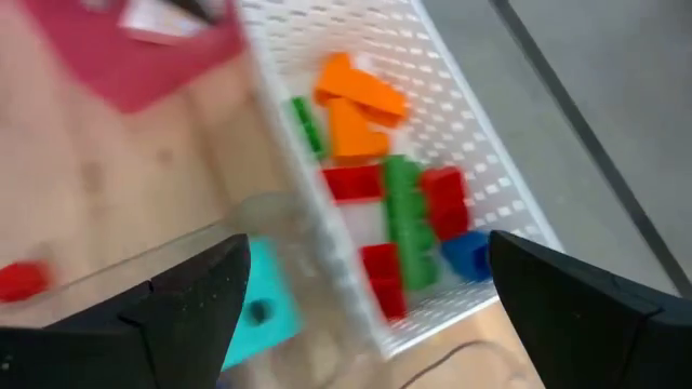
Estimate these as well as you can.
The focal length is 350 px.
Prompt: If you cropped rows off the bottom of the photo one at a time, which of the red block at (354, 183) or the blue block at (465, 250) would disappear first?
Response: the blue block

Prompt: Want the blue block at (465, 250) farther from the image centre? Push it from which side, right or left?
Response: left

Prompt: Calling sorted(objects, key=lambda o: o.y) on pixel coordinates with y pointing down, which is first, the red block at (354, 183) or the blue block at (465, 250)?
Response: the red block

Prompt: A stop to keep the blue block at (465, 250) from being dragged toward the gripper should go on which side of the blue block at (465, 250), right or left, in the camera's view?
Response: left

